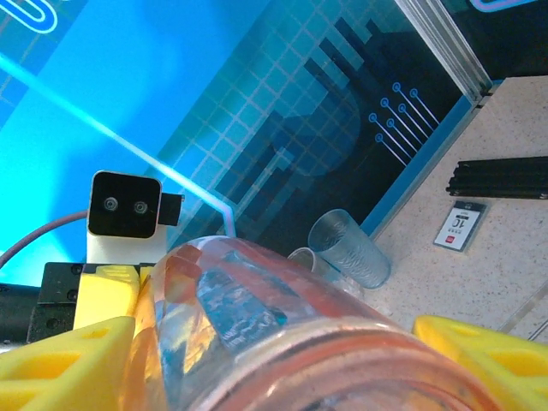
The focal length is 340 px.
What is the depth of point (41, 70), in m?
0.464
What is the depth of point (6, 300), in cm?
23.4
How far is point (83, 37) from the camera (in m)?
0.467
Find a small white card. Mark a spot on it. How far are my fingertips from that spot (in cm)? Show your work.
Where the fingertips would meet: pixel (280, 333), depth ~ 9.3 cm
Small white card: pixel (455, 233), depth ~ 50.7 cm
Ahead = object depth - fingertip depth = 50.7 - 9.3 = 41.4 cm
Right of the fingertips ~ 27.4 cm
Down from the fingertips ~ 0.3 cm
Straight-line distance = sqrt(ahead**2 + right**2 + down**2) = sqrt(41.4**2 + 27.4**2 + 0.3**2) = 49.6 cm
